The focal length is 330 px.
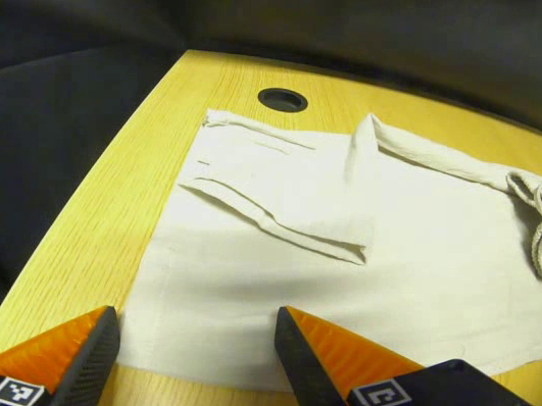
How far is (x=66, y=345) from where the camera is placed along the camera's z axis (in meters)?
0.095

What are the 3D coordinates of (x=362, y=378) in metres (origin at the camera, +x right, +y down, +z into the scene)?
(0.034, 0.066, 0.091)

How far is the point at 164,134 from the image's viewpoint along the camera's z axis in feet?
0.884

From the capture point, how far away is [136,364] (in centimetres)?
13.6

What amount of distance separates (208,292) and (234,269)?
0.85 inches

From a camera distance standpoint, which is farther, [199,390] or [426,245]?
[426,245]

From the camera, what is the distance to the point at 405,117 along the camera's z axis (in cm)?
37.0

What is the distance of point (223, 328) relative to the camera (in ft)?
0.523

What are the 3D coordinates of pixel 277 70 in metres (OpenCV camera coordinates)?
(0.014, -0.191, 0.389)

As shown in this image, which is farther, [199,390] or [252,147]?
[252,147]

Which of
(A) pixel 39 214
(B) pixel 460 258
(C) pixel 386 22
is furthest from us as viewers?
(A) pixel 39 214

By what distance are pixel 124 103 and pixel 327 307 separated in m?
0.396

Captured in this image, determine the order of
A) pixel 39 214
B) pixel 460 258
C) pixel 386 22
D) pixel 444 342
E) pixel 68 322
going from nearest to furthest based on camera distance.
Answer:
pixel 68 322, pixel 444 342, pixel 460 258, pixel 386 22, pixel 39 214

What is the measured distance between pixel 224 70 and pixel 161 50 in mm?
97

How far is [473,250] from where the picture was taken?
231mm

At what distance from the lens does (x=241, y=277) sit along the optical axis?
0.602 feet

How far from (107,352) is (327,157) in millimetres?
224

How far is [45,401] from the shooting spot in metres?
0.058

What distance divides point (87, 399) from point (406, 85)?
0.499m

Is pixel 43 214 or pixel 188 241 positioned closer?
pixel 188 241

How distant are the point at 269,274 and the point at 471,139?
0.357 metres

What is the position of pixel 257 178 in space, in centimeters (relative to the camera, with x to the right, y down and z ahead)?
(-1.0, -2.1, 23.9)

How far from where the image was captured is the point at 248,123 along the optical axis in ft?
0.912
